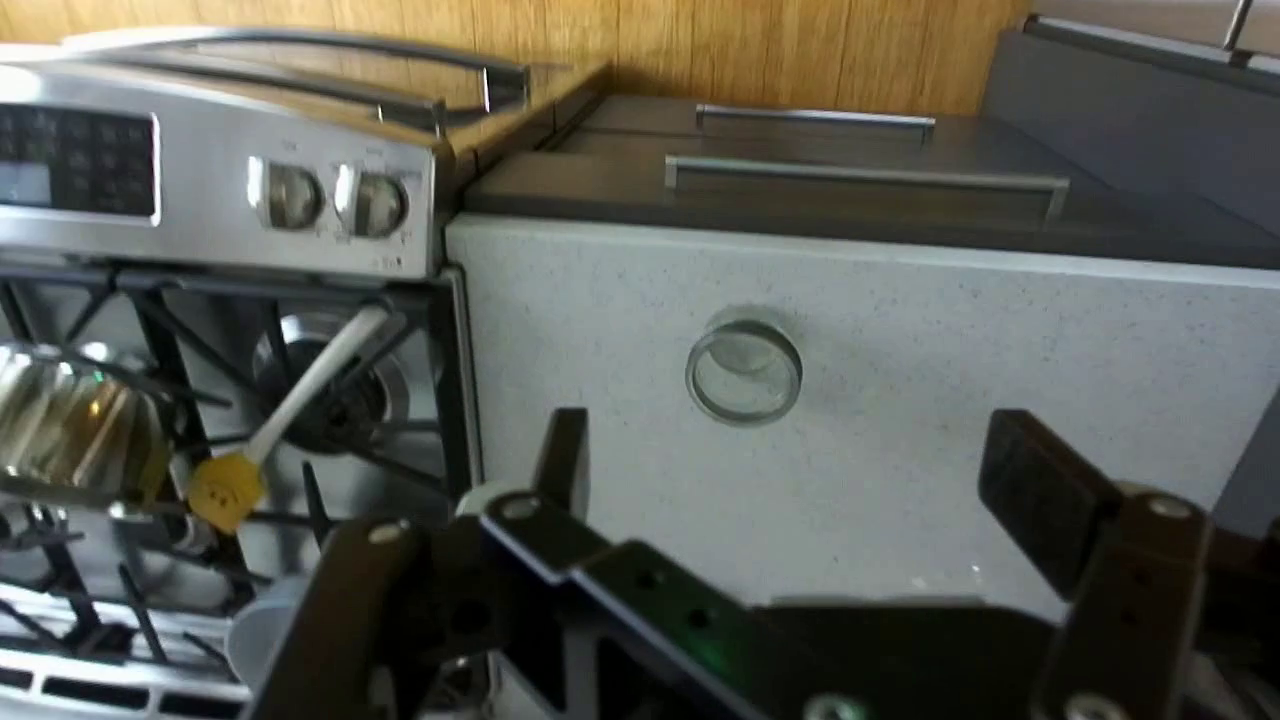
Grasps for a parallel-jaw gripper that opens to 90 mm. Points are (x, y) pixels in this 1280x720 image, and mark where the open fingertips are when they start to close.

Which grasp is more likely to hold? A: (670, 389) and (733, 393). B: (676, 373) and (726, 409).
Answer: A

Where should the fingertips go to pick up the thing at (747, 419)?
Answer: [[767, 370], [811, 371]]

